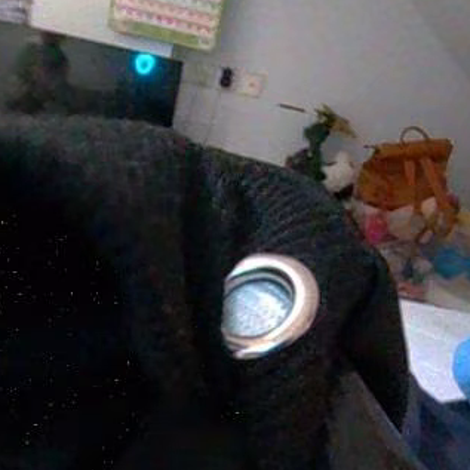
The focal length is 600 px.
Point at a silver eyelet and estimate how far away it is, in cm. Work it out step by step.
Location: (272, 291)
Endpoints: (224, 304), (316, 311)
Apparent span = √((316 - 224)² + (311 - 304)²) = 92 px
Real span ≈ 1.0 cm
Depth = focal length · real span / apparent span = 600 · 1.0 / 92 = 6.5 cm
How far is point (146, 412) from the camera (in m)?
0.067
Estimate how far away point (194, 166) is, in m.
0.071
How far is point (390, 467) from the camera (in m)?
0.061
